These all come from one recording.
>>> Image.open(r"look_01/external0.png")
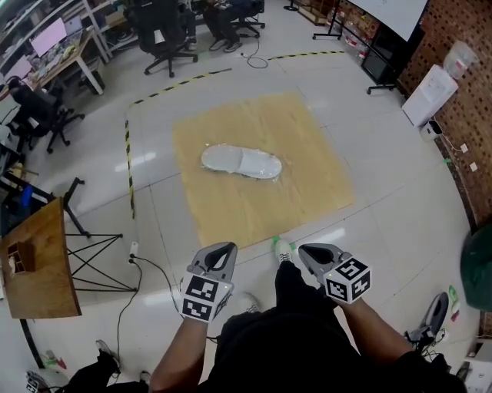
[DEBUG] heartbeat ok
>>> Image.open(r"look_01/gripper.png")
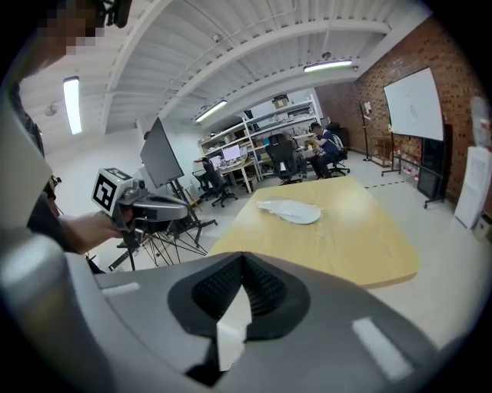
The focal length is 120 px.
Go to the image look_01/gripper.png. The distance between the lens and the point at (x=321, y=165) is 6 feet.
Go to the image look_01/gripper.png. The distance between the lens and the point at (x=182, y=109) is 9 feet.
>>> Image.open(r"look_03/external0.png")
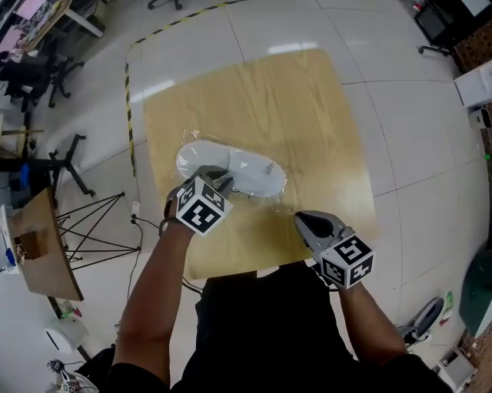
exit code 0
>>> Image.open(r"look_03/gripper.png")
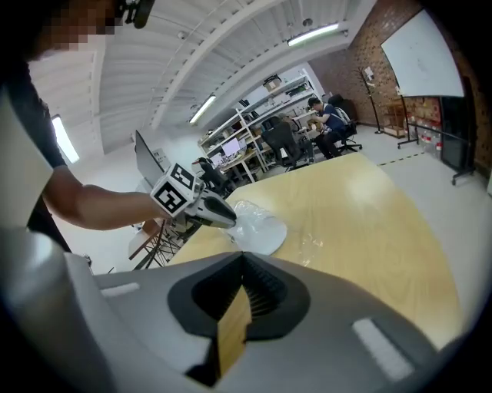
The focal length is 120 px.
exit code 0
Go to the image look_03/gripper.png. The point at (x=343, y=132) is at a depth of 5 feet.
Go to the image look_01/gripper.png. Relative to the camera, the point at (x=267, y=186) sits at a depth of 10 feet.
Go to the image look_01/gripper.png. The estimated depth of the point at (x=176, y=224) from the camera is 7 feet.
